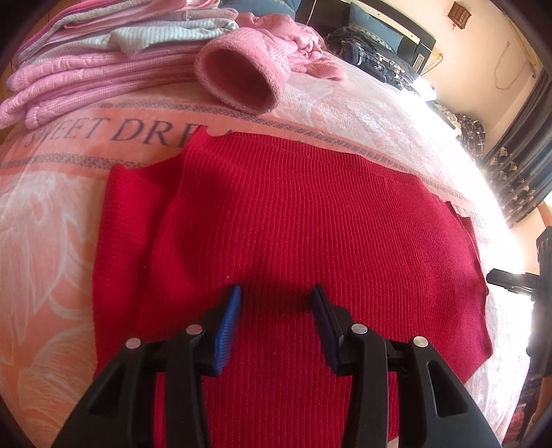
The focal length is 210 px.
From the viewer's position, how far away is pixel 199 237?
0.402 ft

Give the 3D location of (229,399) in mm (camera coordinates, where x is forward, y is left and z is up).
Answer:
(87, 25, -89)

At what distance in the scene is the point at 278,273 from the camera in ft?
0.407

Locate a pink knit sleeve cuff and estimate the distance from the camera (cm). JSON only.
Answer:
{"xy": [241, 79], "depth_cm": 20.6}

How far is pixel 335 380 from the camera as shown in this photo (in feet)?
0.328

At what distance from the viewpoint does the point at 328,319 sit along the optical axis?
0.086 m

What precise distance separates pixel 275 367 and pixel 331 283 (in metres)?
0.062

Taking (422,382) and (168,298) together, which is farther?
(168,298)

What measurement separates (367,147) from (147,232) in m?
0.291

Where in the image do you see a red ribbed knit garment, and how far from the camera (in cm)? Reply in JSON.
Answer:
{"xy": [293, 224], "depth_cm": 14.4}

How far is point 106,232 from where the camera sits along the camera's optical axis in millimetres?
106

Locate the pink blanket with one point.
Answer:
(51, 214)

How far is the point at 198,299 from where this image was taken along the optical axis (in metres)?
0.107

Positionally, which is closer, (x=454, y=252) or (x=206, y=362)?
(x=206, y=362)

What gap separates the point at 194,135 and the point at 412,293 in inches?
8.86

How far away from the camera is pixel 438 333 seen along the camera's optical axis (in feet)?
0.414

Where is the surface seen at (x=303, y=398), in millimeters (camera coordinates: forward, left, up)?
(93, -16, -94)

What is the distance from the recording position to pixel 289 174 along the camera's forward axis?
171mm

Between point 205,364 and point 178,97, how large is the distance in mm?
290

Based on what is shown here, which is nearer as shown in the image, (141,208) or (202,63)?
(141,208)
